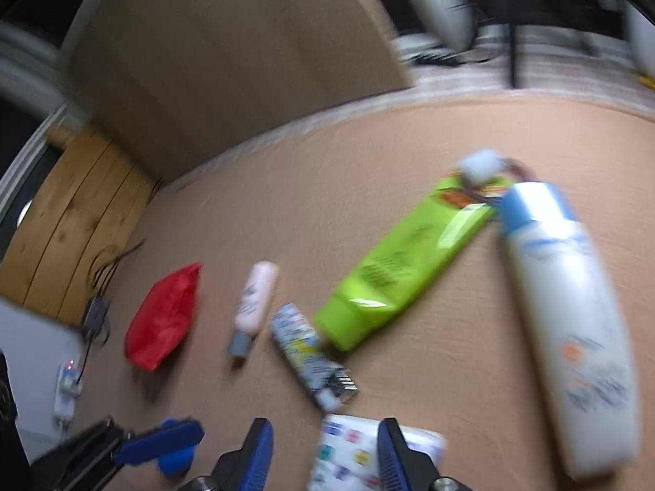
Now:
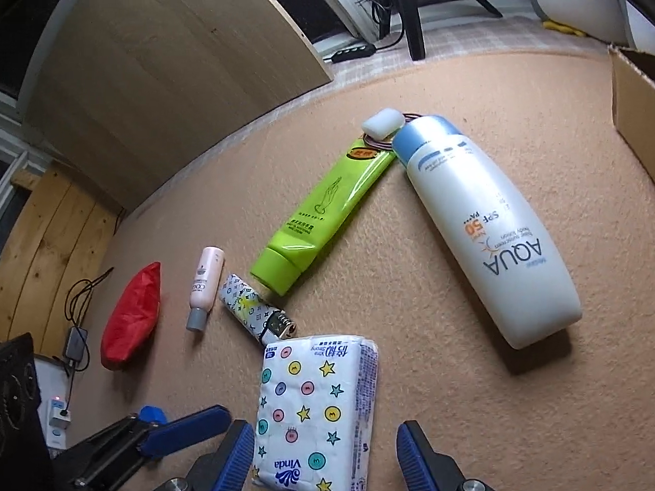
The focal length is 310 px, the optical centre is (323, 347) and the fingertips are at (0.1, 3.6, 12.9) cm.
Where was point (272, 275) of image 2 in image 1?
[340, 327]
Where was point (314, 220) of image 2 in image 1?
[395, 273]
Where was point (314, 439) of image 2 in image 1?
out of view
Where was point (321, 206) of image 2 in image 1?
[403, 256]
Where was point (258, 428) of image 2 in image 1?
out of view
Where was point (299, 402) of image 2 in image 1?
out of view
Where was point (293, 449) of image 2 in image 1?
out of view
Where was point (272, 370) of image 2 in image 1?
[335, 450]
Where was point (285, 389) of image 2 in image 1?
[347, 475]
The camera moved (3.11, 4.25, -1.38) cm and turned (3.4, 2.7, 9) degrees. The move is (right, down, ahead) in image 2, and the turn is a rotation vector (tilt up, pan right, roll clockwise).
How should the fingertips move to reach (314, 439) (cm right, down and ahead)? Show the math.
In image 1: out of view, so can't triangulate
Estimated depth ≈ 12.1 cm
Right of the camera = (x - centre x) * depth / focal length = (314 - 323) * 12.1 / 310 = -0.4 cm
Down from the camera = (y - centre y) * depth / focal length = (439 - 347) * 12.1 / 310 = 3.6 cm
Offset = (right, down, depth) - fingertips = (-0.4, 3.6, 12.1) - (0.1, 3.6, 12.9) = (-0.5, 0.0, -0.8) cm
Between the fingers? yes
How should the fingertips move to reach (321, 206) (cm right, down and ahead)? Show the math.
In image 1: (403, 256)
Lens distortion: too large to triangulate
Estimated depth ≈ 18.3 cm
Right of the camera ≈ -0.1 cm
Down from the camera ≈ -9.0 cm
Offset = (right, down, depth) - fingertips = (-0.1, -9.0, 18.3) - (0.1, 3.6, 12.9) = (-0.2, -12.6, 5.4) cm
Between the fingers? no
